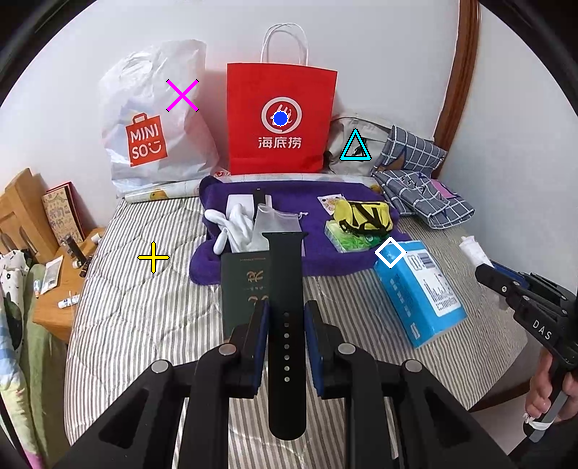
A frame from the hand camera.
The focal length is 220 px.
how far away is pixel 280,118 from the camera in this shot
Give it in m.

About 0.410 meters

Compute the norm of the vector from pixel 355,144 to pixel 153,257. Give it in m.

About 0.514 meters

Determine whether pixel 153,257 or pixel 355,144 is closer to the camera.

Pixel 153,257

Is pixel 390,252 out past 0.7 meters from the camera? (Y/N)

N

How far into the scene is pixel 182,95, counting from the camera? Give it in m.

About 0.300 meters

